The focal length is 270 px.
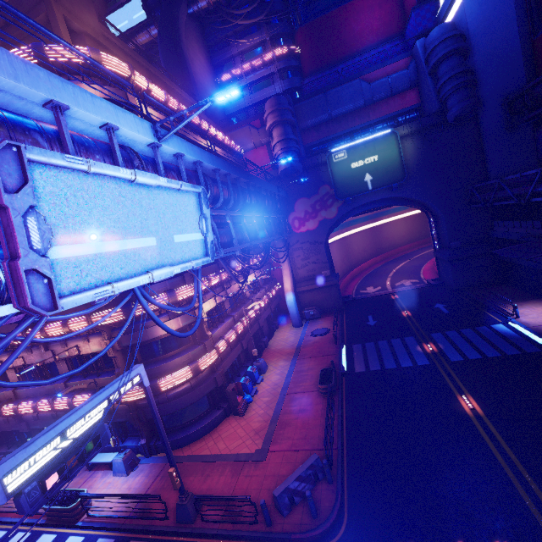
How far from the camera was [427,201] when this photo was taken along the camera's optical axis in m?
30.1

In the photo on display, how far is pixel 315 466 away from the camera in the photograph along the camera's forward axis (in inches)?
474

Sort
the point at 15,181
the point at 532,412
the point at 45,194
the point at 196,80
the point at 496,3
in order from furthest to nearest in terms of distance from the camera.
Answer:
the point at 196,80 > the point at 496,3 > the point at 532,412 > the point at 45,194 > the point at 15,181

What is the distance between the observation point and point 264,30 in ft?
128

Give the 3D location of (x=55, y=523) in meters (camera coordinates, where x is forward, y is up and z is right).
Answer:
(13.55, -12.64, -10.78)

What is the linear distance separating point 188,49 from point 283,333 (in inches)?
1473

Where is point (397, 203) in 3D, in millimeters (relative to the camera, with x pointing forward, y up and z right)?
(32719, 8129, 15286)

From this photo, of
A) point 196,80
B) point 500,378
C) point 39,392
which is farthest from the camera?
point 196,80

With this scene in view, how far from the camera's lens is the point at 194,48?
36438 millimetres

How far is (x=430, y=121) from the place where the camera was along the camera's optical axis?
91.7 feet

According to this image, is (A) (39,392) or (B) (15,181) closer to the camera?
(B) (15,181)

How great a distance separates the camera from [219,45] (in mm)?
41812

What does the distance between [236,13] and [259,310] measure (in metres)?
44.3

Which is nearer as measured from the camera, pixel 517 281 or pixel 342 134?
pixel 517 281

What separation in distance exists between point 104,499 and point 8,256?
16091 millimetres

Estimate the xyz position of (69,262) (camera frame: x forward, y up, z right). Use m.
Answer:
(5.61, 0.17, -4.18)

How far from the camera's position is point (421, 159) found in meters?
29.1

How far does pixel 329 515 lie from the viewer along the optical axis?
1047cm

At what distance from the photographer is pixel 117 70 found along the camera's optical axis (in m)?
15.6

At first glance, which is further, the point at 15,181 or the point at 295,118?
the point at 295,118

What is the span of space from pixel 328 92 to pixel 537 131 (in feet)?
66.5

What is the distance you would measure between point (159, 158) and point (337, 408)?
16054 millimetres

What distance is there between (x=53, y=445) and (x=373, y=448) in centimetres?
1292
